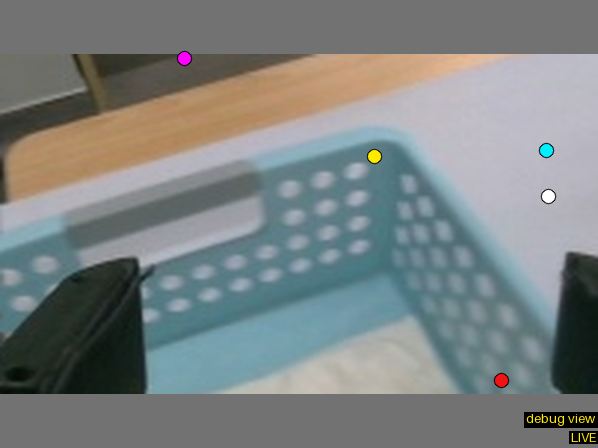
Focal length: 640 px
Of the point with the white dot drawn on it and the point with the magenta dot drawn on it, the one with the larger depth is the point with the magenta dot drawn on it.
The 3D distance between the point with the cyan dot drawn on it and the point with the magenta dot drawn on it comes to 1372 mm.
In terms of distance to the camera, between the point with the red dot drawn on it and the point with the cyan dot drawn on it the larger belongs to the point with the cyan dot drawn on it.
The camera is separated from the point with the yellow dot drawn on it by 281 mm.
